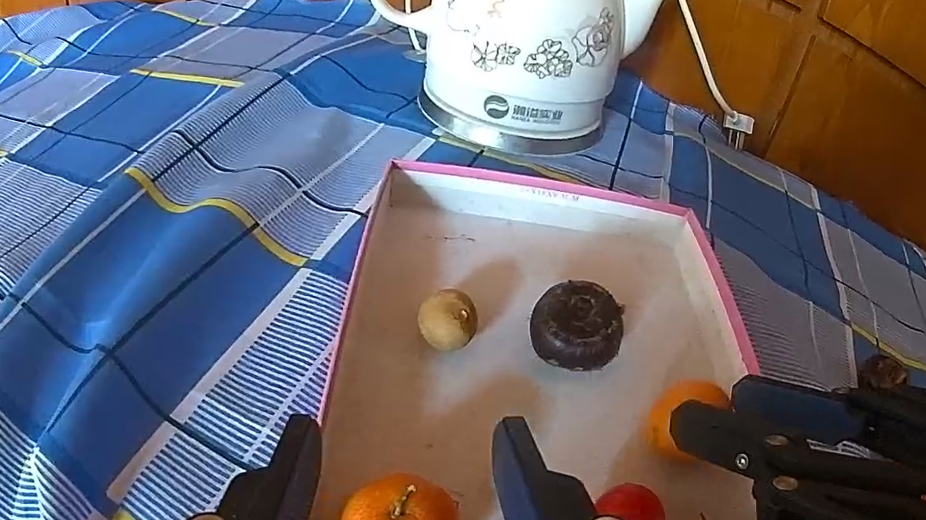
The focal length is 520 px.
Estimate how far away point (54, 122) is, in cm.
37.8
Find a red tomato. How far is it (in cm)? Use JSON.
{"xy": [631, 502], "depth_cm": 16.2}
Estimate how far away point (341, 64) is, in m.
0.41
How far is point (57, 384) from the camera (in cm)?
20.3
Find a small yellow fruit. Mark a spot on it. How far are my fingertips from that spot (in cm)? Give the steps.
Where the fingertips would meet: at (402, 428), depth: about 13.1 cm
Small yellow fruit: at (448, 319), depth: about 21.8 cm
Forward = object depth - fingertip depth = 21.8 - 13.1 = 8.7 cm
Right of the fingertips: about 1.9 cm
Down from the fingertips: about -2.4 cm
Straight-line distance = sqrt(forward^2 + right^2 + down^2) = sqrt(8.7^2 + 1.9^2 + (-2.4)^2) = 9.2 cm
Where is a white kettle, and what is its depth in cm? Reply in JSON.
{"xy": [527, 25], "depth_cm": 30.2}
